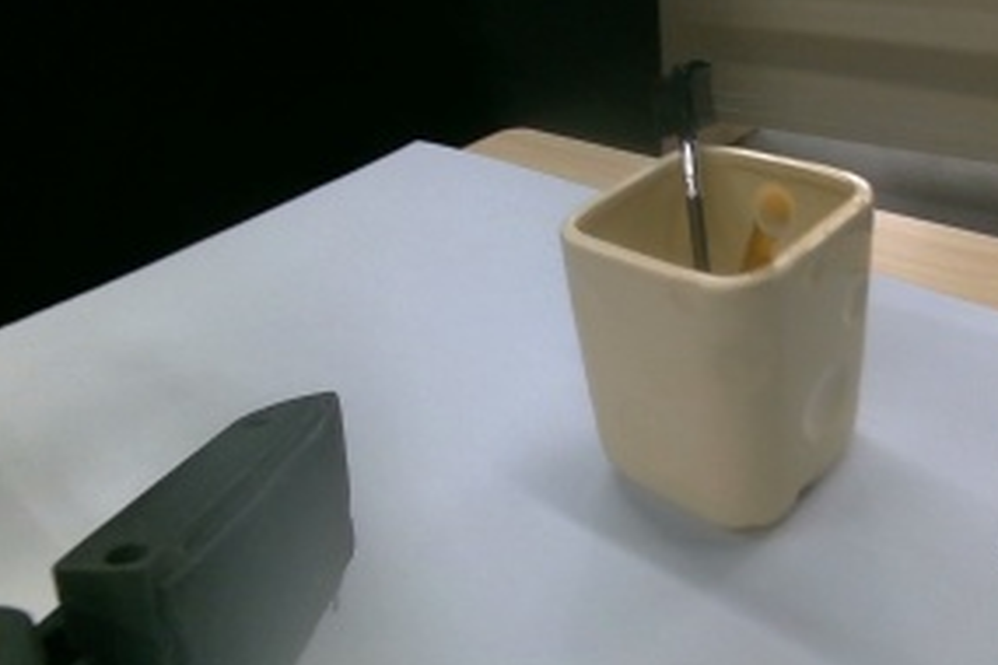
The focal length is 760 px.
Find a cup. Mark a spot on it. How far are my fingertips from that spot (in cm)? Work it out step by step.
Where the fingertips would meet: pixel (671, 419), depth ~ 11.2 cm
Cup: pixel (723, 351), depth ~ 22.1 cm
Ahead = object depth - fingertip depth = 22.1 - 11.2 = 10.9 cm
Right of the fingertips ~ 2.4 cm
Down from the fingertips ~ -1.3 cm
Distance = sqrt(ahead**2 + right**2 + down**2) = sqrt(10.9**2 + 2.4**2 + (-1.3)**2) = 11.2 cm
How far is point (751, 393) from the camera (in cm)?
23.1
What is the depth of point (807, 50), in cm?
151.4
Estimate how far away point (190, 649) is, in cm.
6.1
